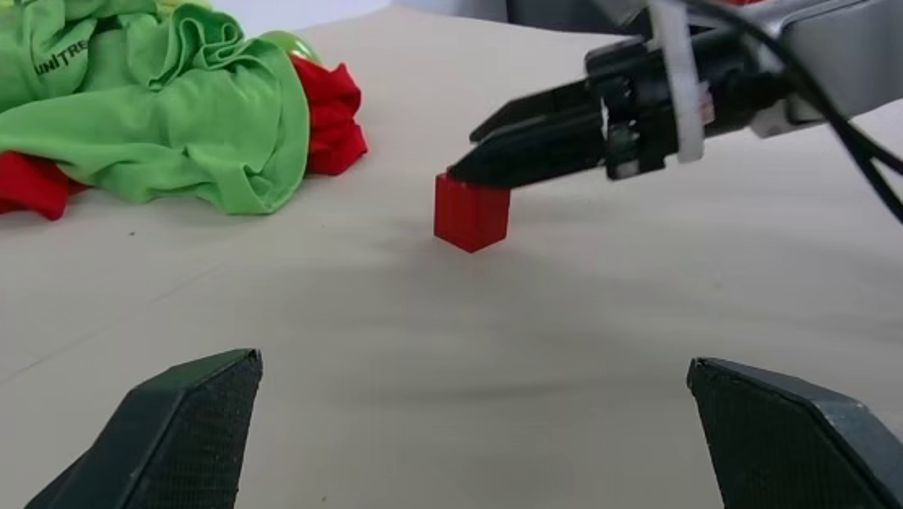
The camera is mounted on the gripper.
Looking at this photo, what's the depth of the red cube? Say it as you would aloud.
fourteen inches

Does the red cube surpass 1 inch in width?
yes

